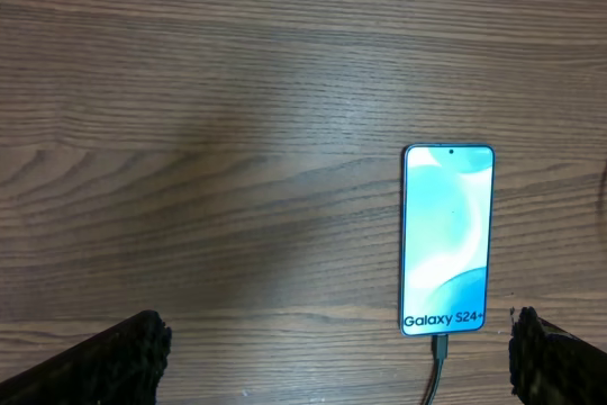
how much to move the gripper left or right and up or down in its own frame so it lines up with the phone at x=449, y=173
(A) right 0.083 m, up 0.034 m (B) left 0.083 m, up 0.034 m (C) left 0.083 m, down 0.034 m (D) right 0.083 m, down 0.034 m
D
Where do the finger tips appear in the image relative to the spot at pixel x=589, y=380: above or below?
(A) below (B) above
B
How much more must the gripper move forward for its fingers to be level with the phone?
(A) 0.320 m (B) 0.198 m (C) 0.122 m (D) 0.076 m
B
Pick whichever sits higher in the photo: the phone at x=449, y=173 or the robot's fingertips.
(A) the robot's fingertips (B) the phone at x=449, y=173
B
